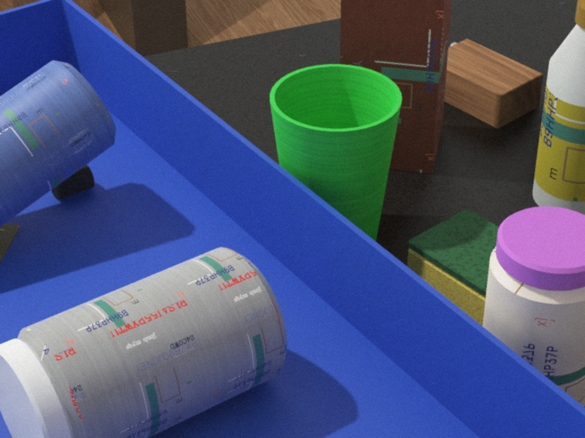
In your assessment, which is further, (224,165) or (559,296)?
(224,165)

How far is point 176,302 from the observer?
684mm

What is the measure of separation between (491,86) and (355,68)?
0.178 meters

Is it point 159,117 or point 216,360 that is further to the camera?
point 159,117

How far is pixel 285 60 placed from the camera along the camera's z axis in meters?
1.071

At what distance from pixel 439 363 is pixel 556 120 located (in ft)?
0.714

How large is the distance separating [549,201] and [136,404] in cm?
35.9

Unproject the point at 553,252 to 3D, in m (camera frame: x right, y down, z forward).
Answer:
(0.136, 0.017, 0.667)

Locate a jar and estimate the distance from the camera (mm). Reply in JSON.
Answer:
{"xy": [541, 293], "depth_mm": 666}

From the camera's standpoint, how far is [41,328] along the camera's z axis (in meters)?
0.668

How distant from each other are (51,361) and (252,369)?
0.114 m

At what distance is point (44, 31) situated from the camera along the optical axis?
1.007 meters

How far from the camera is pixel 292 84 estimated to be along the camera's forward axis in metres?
0.829

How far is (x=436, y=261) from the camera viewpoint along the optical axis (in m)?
0.795

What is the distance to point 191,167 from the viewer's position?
0.907 m

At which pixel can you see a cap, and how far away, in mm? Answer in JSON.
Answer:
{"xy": [74, 183], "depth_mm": 896}

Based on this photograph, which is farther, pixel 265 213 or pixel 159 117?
pixel 159 117

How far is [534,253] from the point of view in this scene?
66.6 centimetres

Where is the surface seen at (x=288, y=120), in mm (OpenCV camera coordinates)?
(-2, -61, 781)
